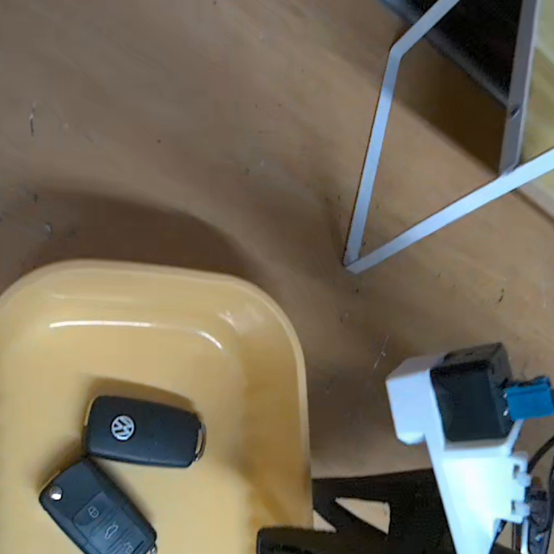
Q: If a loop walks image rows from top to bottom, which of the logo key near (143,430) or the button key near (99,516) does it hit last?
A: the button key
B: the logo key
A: A
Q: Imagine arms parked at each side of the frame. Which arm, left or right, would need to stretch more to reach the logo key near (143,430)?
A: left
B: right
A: B
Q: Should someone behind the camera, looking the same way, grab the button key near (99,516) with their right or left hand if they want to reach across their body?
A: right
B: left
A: A
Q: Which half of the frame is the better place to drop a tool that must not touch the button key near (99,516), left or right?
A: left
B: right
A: B
